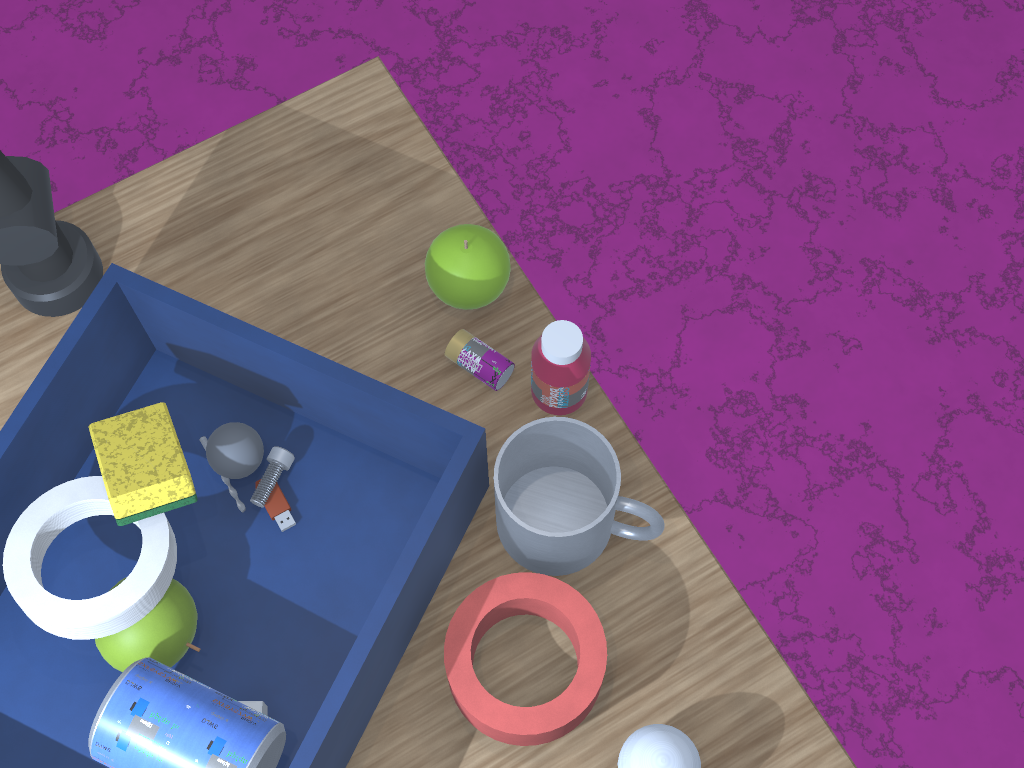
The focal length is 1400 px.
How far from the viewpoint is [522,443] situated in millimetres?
1001

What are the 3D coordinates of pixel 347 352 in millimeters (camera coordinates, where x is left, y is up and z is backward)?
(131, 25, -1112)

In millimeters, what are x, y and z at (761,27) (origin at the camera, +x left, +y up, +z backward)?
(-369, 527, -2067)

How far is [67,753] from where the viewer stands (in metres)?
0.99

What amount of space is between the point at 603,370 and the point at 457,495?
90.9cm

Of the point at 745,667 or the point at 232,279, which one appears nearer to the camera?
the point at 745,667

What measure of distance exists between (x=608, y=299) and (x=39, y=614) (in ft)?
3.59

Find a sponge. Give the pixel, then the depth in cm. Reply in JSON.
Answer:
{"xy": [142, 464], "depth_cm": 95.1}

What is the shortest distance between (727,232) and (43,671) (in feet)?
3.92

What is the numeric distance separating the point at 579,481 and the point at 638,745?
0.694ft

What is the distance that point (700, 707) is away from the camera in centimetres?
100.0

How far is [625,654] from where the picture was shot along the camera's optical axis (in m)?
1.01

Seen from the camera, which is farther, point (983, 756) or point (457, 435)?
point (983, 756)

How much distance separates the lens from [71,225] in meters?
1.12

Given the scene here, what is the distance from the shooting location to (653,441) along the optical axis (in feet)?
5.94

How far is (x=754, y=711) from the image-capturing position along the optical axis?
1.00 m

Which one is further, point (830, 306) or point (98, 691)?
point (830, 306)

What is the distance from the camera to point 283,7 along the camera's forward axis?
2.09 m
